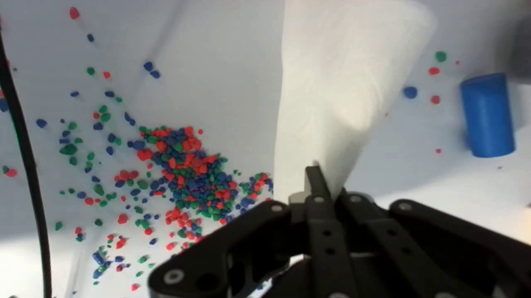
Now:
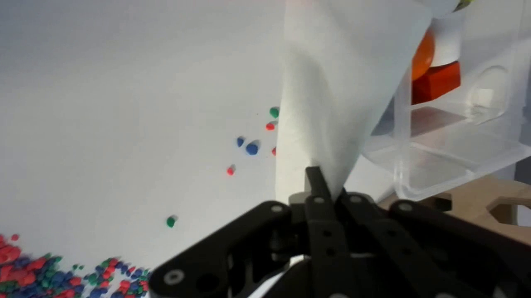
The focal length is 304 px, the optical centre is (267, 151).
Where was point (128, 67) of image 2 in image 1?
out of view
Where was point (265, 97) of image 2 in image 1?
[432, 39]
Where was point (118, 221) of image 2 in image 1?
[275, 138]
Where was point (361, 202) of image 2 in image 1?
on the gripper
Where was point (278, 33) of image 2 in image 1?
out of view
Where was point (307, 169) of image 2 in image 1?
moved
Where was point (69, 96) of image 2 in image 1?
[261, 17]
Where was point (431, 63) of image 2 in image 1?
out of view
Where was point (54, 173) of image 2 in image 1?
[237, 82]
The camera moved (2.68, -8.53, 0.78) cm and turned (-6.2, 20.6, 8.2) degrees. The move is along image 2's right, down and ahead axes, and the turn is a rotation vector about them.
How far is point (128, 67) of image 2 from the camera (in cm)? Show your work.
In image 1: out of view, so can't triangulate
Depth ≈ 20.8 cm
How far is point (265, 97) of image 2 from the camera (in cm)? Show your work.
In image 1: (432, 39)
Lens distortion: small
Without the rotation = (432, 39) rotated by (6.2, -20.6, -8.2) degrees = (296, 1)
Parallax in y = 1 - 97 = -96 px
Pixels from centre = 1 - 151 = -150 px
Depth = (focal length × move down - pixels from centre × move ahead) / parallax = (304 × (-8.53) - (-150) × 0.78) / (-96) = (-2593.12 - (-117)) / (-96) = -2476.12 / (-96) = 25.8 cm
